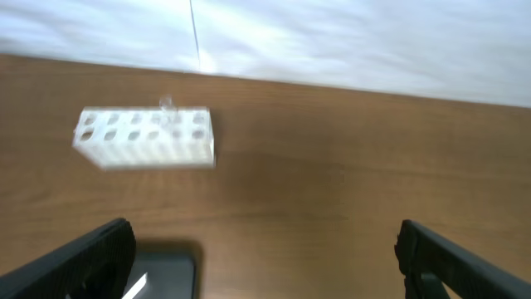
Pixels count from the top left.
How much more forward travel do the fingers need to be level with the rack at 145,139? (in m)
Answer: 0.26 m
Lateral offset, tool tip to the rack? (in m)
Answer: Left: 0.17 m
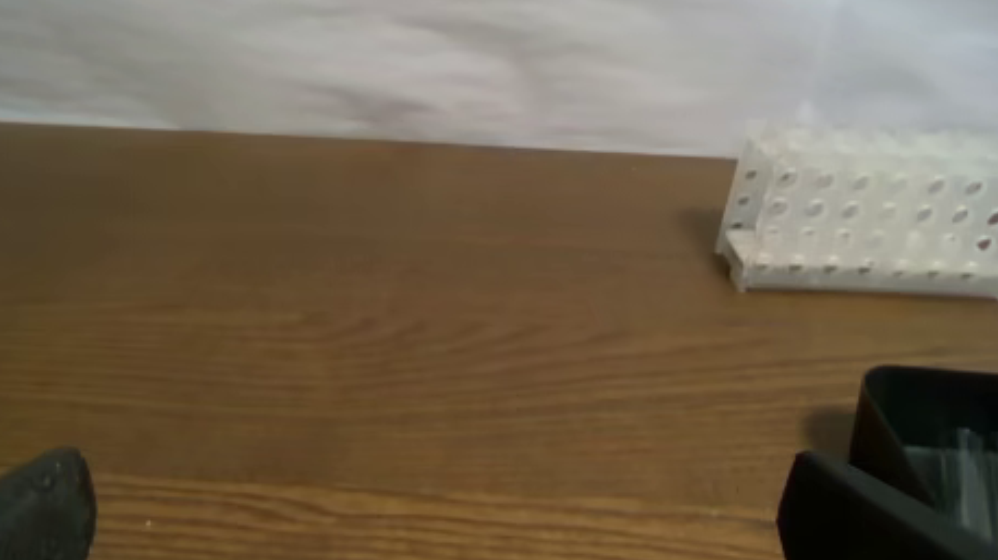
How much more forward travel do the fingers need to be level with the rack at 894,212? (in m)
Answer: 0.34 m
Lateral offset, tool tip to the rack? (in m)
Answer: Right: 0.27 m
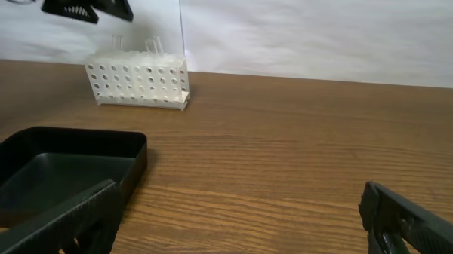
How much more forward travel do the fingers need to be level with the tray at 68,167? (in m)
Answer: 0.19 m
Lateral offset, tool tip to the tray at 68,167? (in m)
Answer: Left: 0.24 m
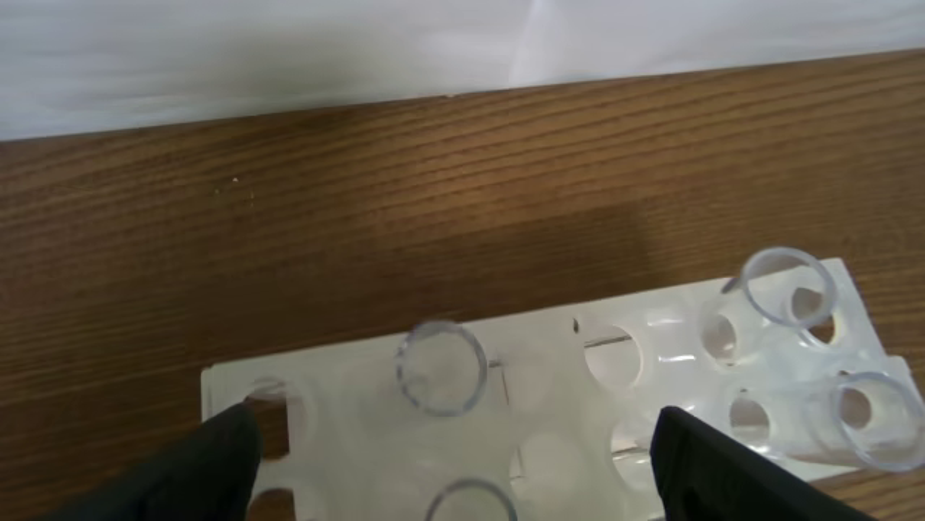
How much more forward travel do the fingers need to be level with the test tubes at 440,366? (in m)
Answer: 0.02 m
